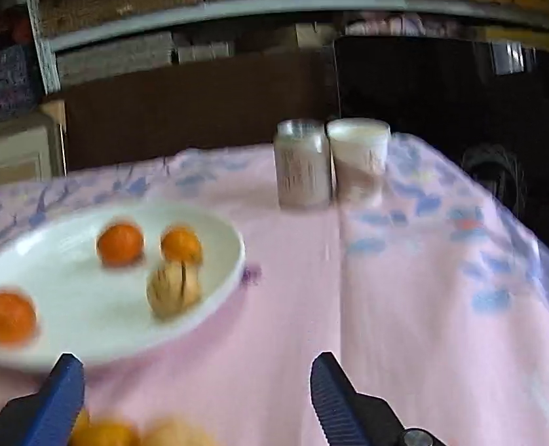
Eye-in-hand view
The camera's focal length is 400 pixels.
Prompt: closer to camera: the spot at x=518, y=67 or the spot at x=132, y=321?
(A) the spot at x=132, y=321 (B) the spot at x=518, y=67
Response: A

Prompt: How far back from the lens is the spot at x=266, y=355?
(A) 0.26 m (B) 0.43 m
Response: A

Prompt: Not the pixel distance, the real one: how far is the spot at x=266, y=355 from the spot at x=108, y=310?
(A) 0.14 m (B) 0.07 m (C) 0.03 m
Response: A

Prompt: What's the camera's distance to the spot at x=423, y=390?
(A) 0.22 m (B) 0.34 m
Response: A

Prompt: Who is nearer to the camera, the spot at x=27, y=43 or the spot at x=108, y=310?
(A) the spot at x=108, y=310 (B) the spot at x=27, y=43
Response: A

